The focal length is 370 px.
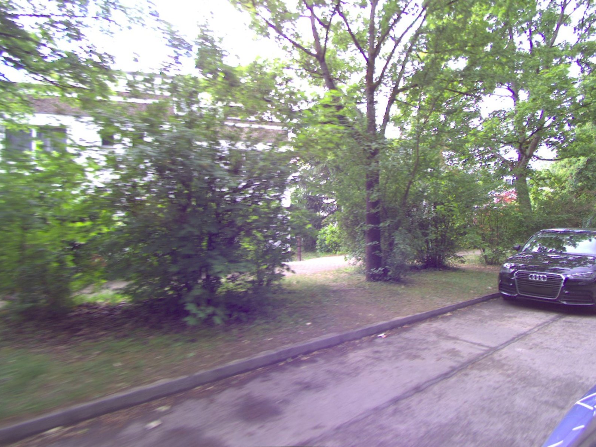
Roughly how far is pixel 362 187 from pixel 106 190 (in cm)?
569

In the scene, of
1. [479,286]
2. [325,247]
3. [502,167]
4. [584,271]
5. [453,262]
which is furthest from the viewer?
[325,247]

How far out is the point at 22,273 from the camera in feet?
16.0

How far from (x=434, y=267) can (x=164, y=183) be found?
8439mm

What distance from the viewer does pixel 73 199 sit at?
6.18 m

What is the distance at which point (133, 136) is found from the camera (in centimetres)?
433

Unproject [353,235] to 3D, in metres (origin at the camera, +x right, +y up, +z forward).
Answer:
(1.62, -0.32, 10.85)

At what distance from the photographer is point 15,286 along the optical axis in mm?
4975

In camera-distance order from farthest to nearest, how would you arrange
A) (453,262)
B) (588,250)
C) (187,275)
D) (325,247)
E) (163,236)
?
1. (325,247)
2. (453,262)
3. (588,250)
4. (187,275)
5. (163,236)

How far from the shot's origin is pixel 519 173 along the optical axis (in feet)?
46.8

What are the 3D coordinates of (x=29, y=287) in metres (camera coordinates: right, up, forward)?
(-3.57, -0.82, 4.87)

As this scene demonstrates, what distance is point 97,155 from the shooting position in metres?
4.26

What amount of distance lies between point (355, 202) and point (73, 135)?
6941mm

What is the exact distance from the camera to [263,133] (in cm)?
501

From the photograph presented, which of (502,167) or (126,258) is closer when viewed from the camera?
(126,258)

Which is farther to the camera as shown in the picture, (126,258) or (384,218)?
(384,218)

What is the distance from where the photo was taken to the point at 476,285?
26.6ft

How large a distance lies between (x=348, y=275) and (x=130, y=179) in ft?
17.8

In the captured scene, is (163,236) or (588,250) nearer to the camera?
(163,236)

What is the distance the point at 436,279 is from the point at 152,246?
622 centimetres

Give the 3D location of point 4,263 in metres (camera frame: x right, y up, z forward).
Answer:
(-4.30, -0.56, 5.34)

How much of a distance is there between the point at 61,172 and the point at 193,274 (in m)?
2.18

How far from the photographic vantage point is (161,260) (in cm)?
526
